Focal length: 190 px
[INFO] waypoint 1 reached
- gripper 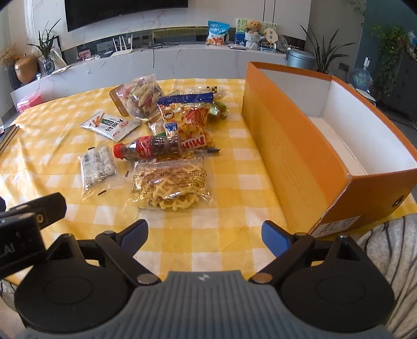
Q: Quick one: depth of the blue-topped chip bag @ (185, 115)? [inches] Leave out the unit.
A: 10.0
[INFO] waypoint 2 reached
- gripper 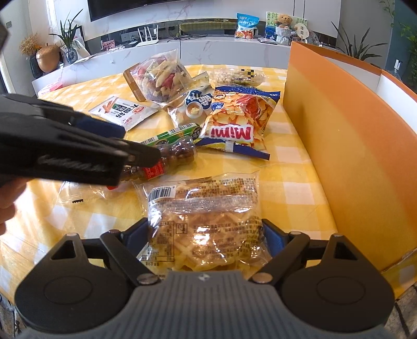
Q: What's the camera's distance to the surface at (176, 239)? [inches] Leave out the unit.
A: 4.1
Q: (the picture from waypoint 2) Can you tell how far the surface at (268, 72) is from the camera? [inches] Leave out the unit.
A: 16.3
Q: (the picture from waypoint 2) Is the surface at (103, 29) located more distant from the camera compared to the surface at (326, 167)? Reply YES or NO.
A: YES
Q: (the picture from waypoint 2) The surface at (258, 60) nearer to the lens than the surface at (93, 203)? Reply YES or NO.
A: NO
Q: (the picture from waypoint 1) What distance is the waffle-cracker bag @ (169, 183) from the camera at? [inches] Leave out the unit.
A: 8.4
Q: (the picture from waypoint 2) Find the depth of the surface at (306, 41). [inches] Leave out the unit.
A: 48.2
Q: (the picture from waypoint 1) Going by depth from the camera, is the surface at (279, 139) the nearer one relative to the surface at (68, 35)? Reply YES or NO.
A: YES
